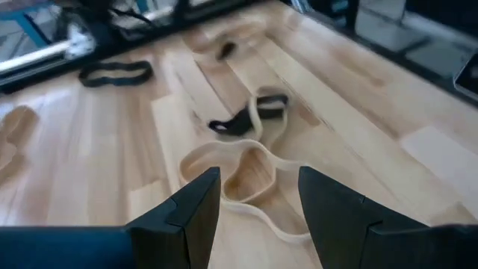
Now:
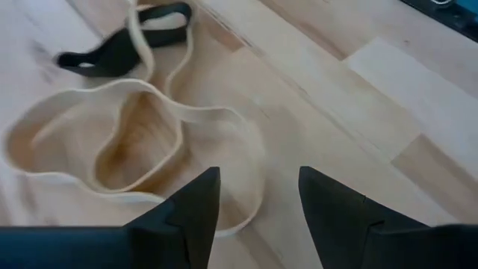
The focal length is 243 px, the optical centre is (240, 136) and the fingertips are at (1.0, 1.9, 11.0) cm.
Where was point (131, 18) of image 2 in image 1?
[251, 102]
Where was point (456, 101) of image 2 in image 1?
out of view
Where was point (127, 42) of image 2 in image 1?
[247, 115]
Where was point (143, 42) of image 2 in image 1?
[256, 116]
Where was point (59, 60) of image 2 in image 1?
[209, 124]
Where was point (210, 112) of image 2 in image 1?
[294, 164]
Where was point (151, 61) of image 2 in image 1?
[260, 128]
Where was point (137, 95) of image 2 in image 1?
[249, 149]
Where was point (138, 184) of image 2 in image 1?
[245, 201]
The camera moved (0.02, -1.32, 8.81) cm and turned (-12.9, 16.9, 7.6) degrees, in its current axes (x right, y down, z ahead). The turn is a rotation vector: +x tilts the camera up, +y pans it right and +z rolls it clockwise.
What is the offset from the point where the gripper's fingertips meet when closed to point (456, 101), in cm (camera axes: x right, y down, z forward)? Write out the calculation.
Same point in image 1: out of view, so can't triangulate
Depth ~ 15.7 cm
Right of the camera ~ 14.2 cm
Down from the camera ~ -2.3 cm
Offset = (right, down, depth) - fingertips = (14.2, -2.3, 15.7) - (1.0, 1.9, 11.0) = (13.2, -4.2, 4.7) cm
If I closed now, would that point be between the fingertips? no
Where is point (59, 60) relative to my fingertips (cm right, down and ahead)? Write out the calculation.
Same point in image 1: (209, 124)
Lens distortion: small
Without the rotation = (209, 124) rotated by (12.9, -16.9, -7.6) degrees = (123, 74)
Shift in x = 123 - 59 = 64 px
Pixels from centre = 123 - 240 = -117 px
Depth = (focal length * move right - pixels from centre * move ahead) / shift = (243 * 0.02 - (-117) * 8.81) / 64 = (4.86 - (-1030.77)) / 64 = 1035.63 / 64 = 16.2 cm
Right of the camera ~ -12.3 cm
Down from the camera ~ -5.1 cm
Offset = (right, down, depth) - fingertips = (-12.3, -5.1, 16.2) - (1.0, 1.9, 11.0) = (-13.3, -7.0, 5.2) cm
If I closed now, would that point be between the fingertips? no
